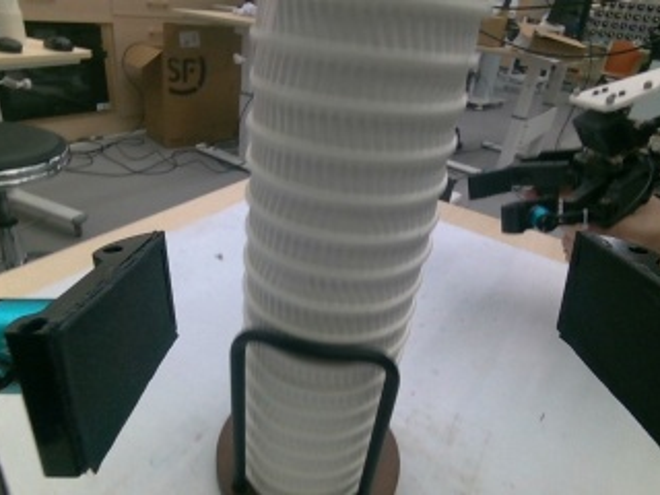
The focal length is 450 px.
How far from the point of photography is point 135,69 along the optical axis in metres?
2.460

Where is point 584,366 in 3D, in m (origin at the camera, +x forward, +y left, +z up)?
(0.376, -0.214, -0.100)

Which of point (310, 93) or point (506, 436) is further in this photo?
point (506, 436)

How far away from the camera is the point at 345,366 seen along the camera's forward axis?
0.593 feet

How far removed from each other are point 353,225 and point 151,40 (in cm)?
293.1

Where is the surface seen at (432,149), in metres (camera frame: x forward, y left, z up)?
(0.147, -0.033, 0.032)

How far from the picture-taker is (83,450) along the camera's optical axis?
0.221ft

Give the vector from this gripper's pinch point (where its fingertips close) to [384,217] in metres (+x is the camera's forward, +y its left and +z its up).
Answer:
(0.040, -0.010, 0.012)

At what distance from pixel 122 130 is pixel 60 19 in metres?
0.650

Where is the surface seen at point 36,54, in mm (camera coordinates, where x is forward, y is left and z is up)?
(1296, 863, 567)

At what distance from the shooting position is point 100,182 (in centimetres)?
206.1

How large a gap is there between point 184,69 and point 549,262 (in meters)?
2.383

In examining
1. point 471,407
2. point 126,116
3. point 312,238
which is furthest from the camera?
point 126,116

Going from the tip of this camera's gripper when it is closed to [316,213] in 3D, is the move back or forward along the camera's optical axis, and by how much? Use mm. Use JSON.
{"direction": "forward", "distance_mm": 39}

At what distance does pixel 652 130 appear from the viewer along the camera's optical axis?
32.9cm

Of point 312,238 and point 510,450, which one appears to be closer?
point 312,238

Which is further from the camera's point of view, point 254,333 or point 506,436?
point 506,436

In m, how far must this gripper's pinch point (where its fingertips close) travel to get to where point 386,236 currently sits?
0.045

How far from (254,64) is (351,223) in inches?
2.44

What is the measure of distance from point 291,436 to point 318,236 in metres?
0.104

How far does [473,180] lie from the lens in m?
0.416

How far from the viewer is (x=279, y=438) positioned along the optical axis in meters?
0.207

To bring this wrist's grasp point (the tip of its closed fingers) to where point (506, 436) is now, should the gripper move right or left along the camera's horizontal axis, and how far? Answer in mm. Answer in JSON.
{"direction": "right", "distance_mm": 111}

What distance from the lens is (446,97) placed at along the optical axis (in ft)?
0.463

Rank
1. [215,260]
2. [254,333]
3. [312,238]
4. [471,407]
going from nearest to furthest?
[312,238]
[254,333]
[471,407]
[215,260]

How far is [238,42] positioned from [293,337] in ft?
8.873

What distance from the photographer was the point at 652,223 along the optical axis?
340 millimetres
